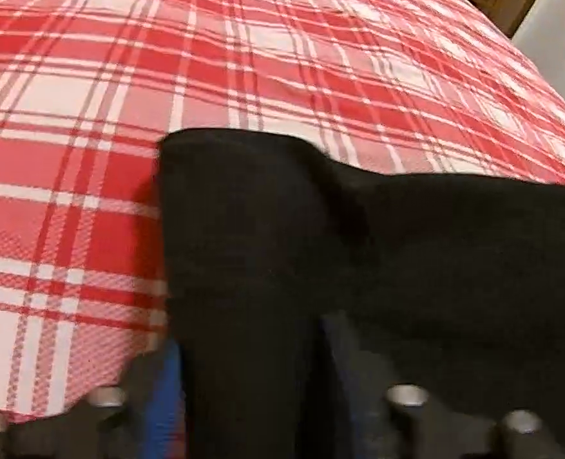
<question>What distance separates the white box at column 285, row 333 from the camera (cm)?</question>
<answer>not in frame</answer>
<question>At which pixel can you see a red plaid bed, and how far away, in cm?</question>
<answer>column 9, row 105, 19.7 cm</answer>
